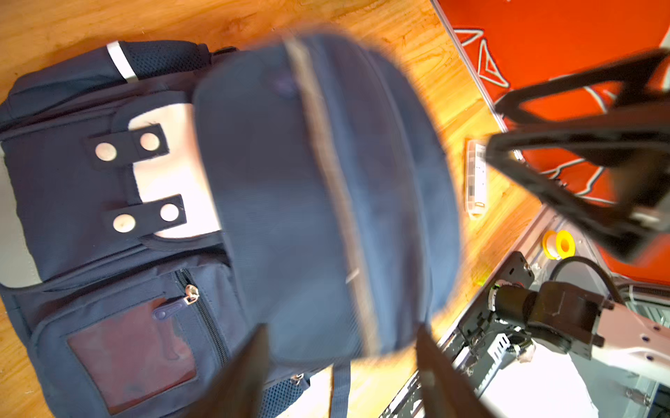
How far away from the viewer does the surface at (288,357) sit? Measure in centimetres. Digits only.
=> 19.6
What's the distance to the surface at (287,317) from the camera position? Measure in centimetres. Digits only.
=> 19.6
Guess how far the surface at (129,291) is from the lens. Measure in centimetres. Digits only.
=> 20.6
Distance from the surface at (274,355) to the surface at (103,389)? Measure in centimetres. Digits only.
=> 16.2
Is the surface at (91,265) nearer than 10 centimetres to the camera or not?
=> no
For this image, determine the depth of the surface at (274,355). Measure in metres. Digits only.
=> 0.192
